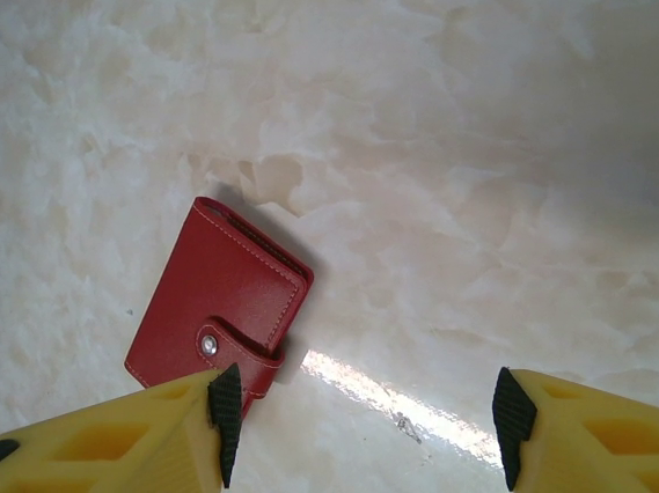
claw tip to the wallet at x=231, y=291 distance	136 millimeters
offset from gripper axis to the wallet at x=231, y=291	left by 62 millimeters, down by 50 millimeters
